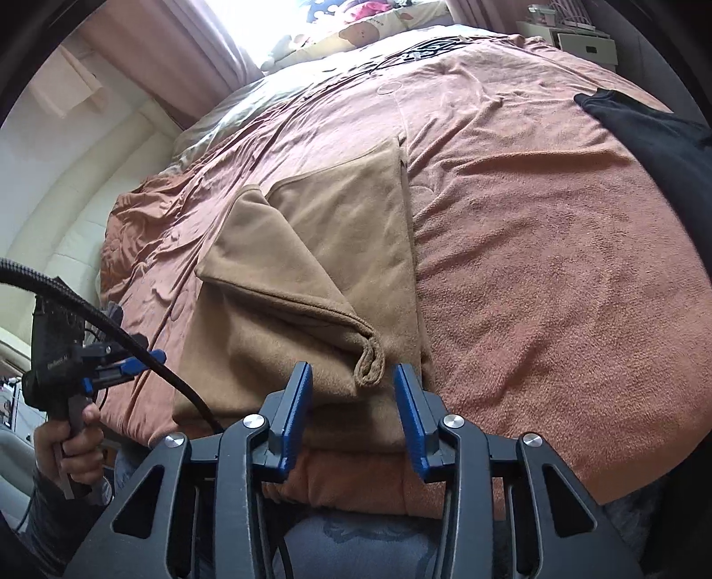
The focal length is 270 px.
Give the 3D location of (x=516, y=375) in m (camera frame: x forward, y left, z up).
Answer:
(0.139, -0.094, -0.045)

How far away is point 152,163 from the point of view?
48.48 inches

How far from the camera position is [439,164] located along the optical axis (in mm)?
258

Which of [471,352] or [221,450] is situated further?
[471,352]

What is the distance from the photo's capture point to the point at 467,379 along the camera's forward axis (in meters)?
0.153

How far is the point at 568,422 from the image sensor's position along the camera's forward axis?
109mm

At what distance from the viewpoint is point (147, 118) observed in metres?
1.180

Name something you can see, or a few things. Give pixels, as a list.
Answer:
- black garment (659, 134)

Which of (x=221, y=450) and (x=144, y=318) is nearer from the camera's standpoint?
(x=221, y=450)

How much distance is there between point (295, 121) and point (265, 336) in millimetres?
604

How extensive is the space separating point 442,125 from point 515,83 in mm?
181

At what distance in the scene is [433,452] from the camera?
74 millimetres

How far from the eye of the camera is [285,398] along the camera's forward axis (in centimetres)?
9.6

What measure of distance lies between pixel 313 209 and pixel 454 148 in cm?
17.2

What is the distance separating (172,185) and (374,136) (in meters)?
1.004

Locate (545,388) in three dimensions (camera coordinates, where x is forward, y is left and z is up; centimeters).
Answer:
(12.7, -11.0, -5.1)

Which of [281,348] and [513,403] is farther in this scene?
[281,348]

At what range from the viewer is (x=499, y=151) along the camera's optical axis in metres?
0.232
